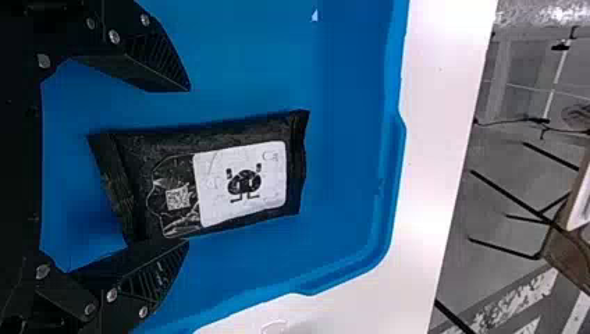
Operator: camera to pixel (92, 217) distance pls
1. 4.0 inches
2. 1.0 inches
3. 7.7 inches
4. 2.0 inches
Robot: 3
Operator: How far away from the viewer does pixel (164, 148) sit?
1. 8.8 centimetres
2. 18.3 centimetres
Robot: 2
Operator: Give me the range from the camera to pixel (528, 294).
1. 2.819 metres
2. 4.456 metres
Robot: 1
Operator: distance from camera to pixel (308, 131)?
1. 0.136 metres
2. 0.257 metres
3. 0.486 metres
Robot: 2
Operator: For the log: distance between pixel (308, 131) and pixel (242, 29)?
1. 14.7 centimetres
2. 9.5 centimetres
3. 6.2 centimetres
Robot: 2
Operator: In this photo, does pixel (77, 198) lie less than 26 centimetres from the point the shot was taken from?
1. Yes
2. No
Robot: 1
